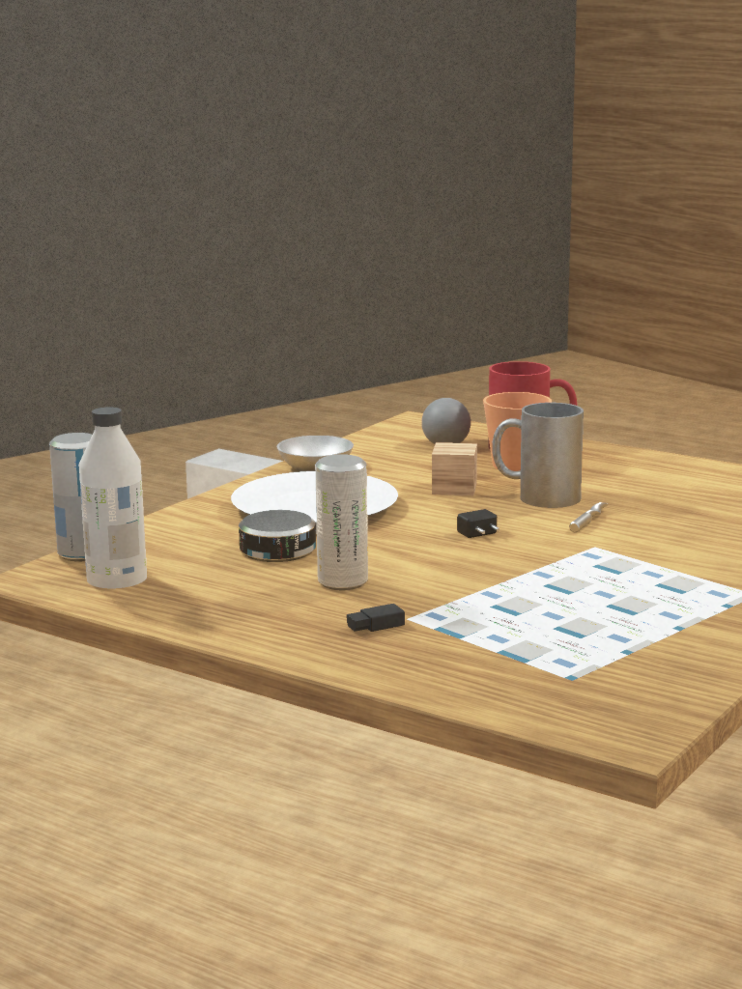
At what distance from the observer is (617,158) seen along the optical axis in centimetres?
619.4

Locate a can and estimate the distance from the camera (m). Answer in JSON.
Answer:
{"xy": [341, 522], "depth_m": 1.652}

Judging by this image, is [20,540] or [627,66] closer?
[20,540]

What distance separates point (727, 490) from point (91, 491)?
798 millimetres

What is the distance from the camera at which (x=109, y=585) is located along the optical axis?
5.548ft

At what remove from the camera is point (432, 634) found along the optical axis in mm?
1565

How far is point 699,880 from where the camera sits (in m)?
2.731

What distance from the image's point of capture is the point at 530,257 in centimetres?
637.9

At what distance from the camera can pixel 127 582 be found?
5.558ft

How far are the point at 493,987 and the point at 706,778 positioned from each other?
80.1 centimetres

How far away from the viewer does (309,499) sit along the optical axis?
196.0 cm

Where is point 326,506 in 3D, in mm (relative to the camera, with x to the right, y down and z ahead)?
(-46, 12, 1652)

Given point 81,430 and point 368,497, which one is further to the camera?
point 81,430

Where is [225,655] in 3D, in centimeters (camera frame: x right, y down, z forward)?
(-13.7, 15.1, 152.1)

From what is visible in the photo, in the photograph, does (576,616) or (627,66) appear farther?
(627,66)

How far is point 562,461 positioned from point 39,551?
2.687 m

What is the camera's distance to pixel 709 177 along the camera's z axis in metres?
5.850

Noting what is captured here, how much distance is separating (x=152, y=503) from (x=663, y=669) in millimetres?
3383
